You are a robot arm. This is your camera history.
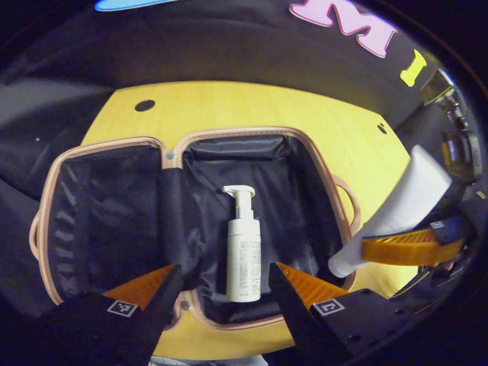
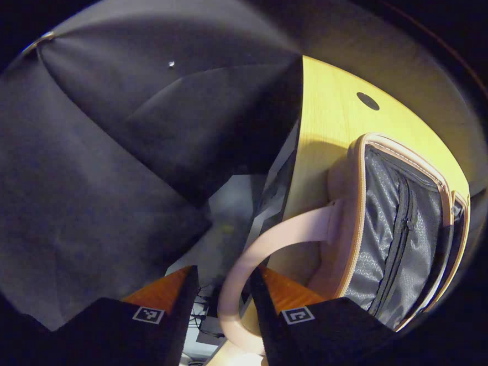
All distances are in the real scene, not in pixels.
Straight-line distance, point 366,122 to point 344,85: 11.8 cm.
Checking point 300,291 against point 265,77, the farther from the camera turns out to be point 265,77.
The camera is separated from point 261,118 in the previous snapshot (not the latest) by 39.9 cm.
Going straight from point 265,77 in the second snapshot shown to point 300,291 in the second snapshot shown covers 52.7 cm.
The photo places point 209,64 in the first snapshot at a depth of 39.2 cm.
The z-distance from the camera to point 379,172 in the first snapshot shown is 39.3 cm.
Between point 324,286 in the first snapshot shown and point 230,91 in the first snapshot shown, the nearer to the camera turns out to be point 324,286 in the first snapshot shown.
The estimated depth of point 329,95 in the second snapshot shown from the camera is 25.7 cm.
